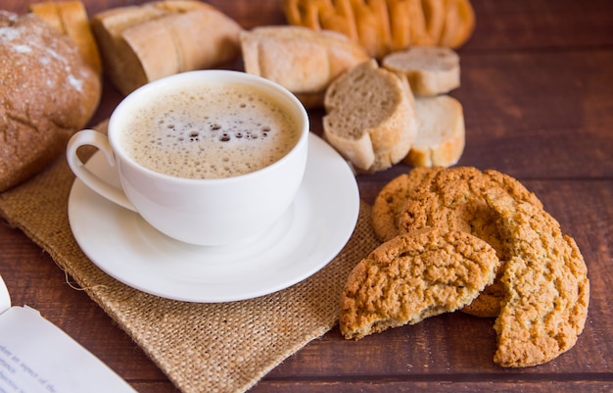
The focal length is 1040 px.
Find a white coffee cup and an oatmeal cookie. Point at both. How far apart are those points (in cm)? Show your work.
White coffee cup: at (198, 195), depth ≈ 49.9 cm
Oatmeal cookie: at (538, 286), depth ≈ 50.5 cm
Difference in the image plane ≈ 17.1 cm
Depth difference = 50.5 - 49.9 = 0.6 cm
Straight-line distance = sqrt(difference in the image plane^2 + depth difference^2) = sqrt(17.1^2 + 0.6^2) = 17.1 cm
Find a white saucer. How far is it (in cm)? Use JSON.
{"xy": [221, 263], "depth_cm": 52.9}
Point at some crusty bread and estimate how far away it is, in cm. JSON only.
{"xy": [300, 58], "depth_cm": 66.4}
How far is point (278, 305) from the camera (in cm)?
52.8
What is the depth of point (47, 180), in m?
0.608
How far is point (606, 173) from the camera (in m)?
0.633
